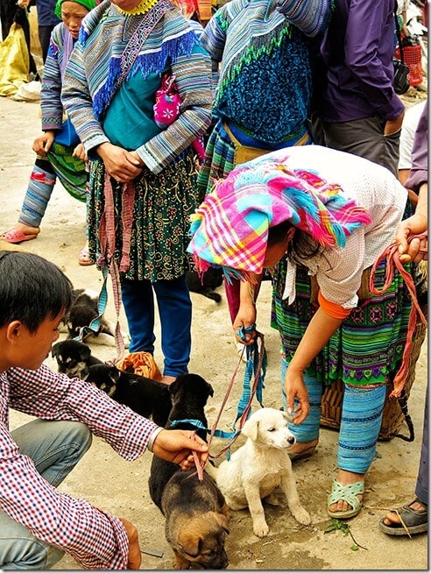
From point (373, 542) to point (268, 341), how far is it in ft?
5.62

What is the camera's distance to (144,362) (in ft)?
13.6

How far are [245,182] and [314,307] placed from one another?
2.90ft

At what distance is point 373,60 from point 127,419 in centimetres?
208

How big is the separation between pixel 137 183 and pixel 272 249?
1.38 m

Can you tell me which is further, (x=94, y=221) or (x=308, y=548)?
(x=94, y=221)

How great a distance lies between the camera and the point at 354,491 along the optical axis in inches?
126

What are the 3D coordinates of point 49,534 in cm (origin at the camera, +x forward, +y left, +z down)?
(225, 48, 72)

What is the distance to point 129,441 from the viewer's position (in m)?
2.68

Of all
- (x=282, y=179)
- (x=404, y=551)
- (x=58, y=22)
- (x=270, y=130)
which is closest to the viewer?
(x=282, y=179)

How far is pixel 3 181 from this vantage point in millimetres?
7453

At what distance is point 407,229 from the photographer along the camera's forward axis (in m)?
2.69

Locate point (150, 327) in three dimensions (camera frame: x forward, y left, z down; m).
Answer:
(4.15, 0.35, 0.22)

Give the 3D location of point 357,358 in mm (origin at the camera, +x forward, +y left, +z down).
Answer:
(3045, -562, 285)

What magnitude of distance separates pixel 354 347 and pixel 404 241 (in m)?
0.54

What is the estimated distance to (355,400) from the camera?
10.2ft

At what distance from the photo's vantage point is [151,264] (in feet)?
12.2

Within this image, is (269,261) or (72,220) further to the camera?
(72,220)

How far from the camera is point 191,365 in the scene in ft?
14.3

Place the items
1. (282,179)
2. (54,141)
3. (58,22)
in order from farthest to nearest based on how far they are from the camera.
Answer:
(58,22), (54,141), (282,179)

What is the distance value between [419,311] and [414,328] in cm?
32

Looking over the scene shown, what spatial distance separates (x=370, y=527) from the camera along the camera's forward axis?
10.2ft

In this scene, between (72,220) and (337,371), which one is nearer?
(337,371)
